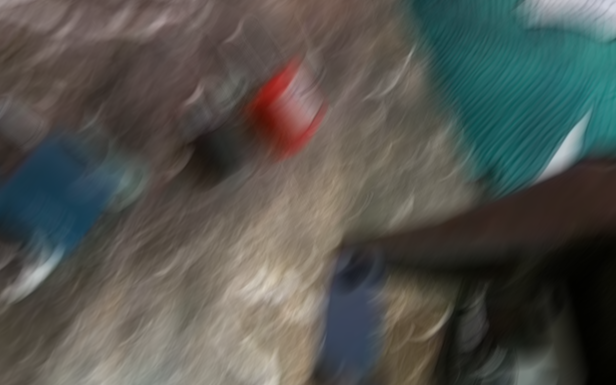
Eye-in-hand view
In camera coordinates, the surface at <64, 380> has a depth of 19.4cm.
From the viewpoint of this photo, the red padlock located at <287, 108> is 31.0cm away.
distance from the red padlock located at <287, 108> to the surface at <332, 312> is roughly 20.8cm
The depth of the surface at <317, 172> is 35.6cm.
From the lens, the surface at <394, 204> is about 44.0cm away.
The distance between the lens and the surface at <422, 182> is 51.1cm.
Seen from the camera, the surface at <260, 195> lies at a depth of 30.1cm.
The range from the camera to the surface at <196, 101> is 27.7cm.
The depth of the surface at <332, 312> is 12.0cm.
